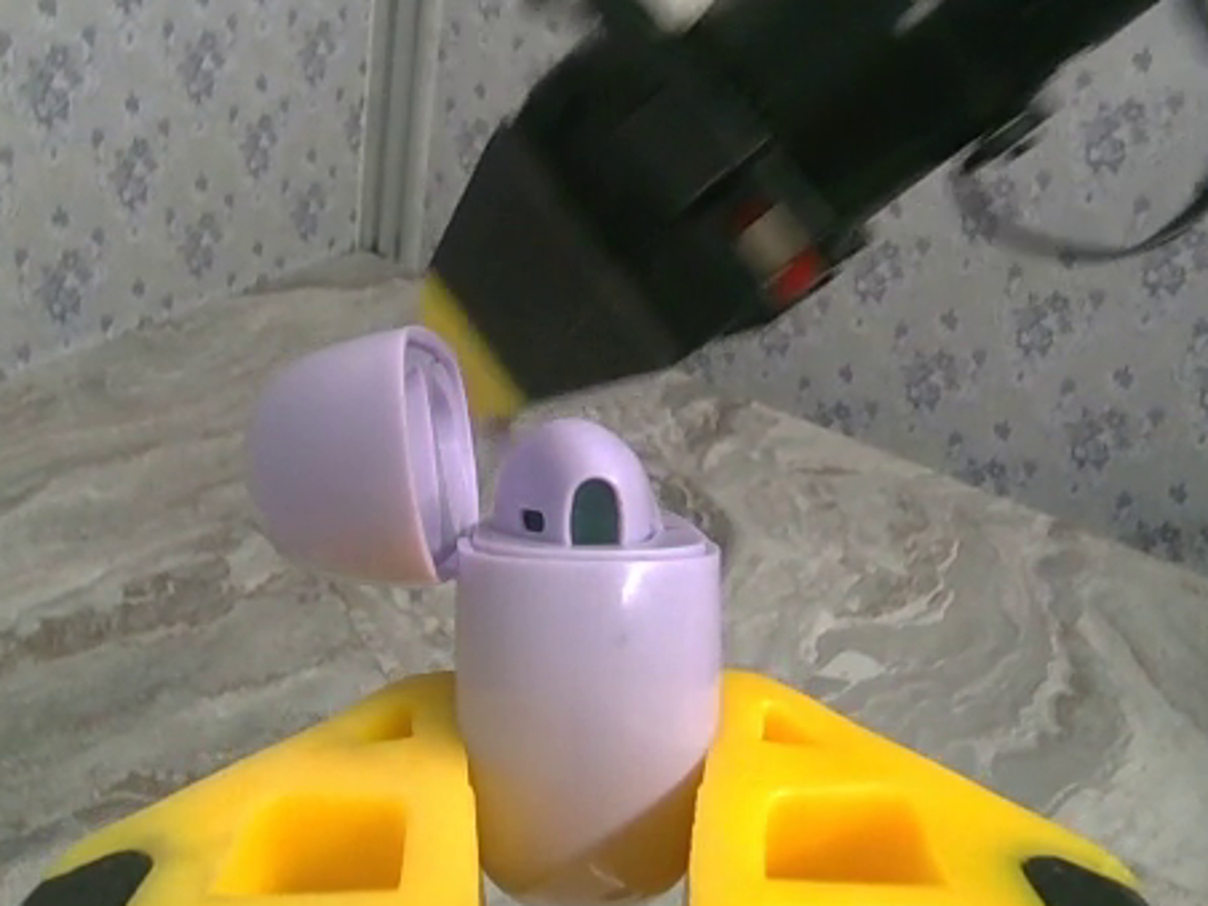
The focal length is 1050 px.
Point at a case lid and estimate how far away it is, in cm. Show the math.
Position in the image: (367, 493)
Endpoints: (343, 343), (379, 581)
Size in the image = √((379 - 343)² + (581 - 343)²) = 241 px
True size ≈ 1.9 cm
Distance from the camera = focal length · true size / size in the image = 1050 · 1.9 / 241 = 8.3 cm
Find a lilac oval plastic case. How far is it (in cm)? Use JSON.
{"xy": [586, 661], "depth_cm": 7.1}
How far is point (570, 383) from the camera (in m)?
0.213
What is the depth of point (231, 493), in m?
0.560
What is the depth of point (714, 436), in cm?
69.4
